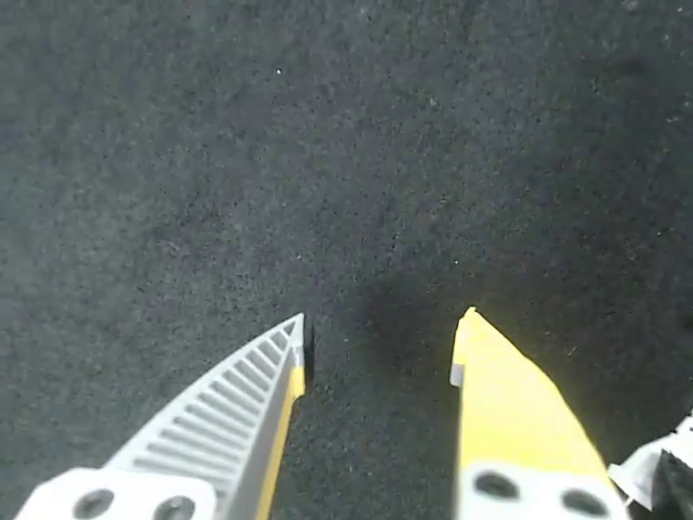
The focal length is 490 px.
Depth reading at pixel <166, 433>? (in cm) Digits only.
8.7
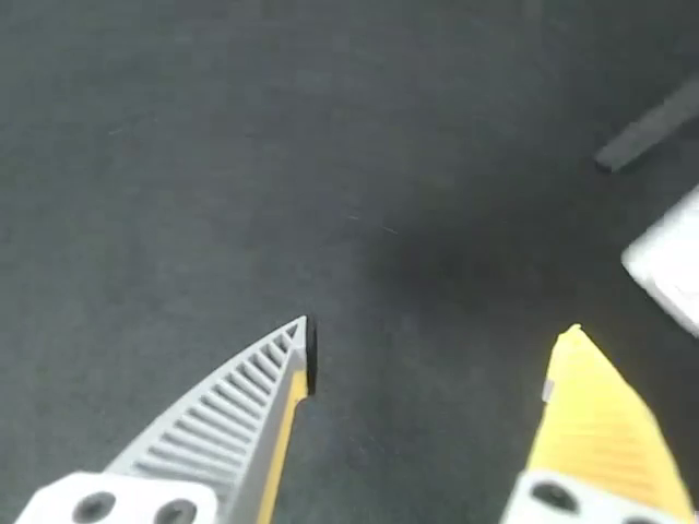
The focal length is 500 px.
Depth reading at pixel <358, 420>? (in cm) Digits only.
16.3
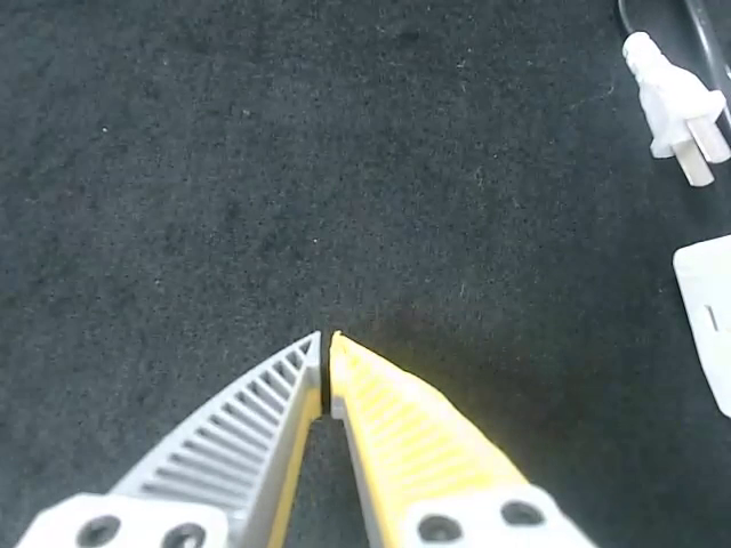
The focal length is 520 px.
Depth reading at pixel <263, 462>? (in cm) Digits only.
8.6
